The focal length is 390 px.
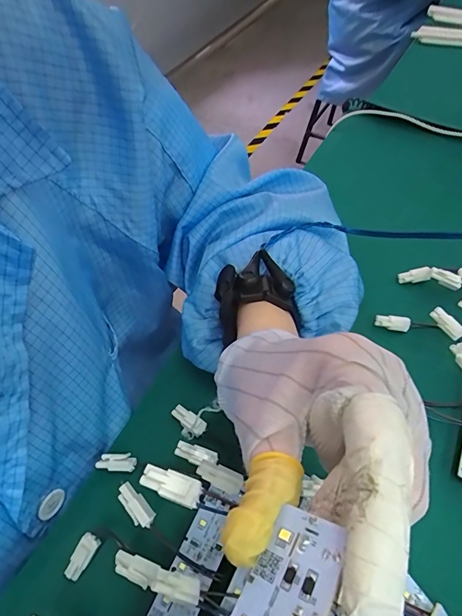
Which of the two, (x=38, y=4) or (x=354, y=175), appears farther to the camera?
(x=354, y=175)

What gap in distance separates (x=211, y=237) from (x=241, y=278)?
0.10 m

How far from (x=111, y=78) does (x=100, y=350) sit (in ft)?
0.53

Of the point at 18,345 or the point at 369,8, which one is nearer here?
the point at 18,345

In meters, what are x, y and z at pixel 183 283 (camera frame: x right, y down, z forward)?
(-0.041, -0.021, 0.339)

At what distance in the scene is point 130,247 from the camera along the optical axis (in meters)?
0.28

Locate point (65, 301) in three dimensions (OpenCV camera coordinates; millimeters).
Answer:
(-93, -3, 219)

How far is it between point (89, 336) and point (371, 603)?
197mm

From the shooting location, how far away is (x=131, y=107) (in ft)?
0.73

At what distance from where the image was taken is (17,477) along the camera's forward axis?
0.20 meters

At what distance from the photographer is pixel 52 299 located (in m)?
0.21

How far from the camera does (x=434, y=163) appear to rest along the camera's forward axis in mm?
558

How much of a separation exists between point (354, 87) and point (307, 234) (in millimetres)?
1512

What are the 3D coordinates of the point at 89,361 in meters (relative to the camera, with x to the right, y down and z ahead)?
(-0.087, 0.033, 0.241)

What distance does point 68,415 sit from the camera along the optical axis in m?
0.24

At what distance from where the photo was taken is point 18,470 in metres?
0.20

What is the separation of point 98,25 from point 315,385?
0.717ft

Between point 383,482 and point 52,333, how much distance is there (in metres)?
0.18

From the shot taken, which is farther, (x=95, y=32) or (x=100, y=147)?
(x=100, y=147)

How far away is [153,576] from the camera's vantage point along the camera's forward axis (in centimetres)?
20.7

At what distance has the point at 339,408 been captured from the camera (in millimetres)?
126

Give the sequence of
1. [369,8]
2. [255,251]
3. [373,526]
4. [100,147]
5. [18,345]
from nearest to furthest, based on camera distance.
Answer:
[373,526] < [18,345] < [100,147] < [255,251] < [369,8]

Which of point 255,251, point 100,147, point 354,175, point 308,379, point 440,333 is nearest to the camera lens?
point 308,379
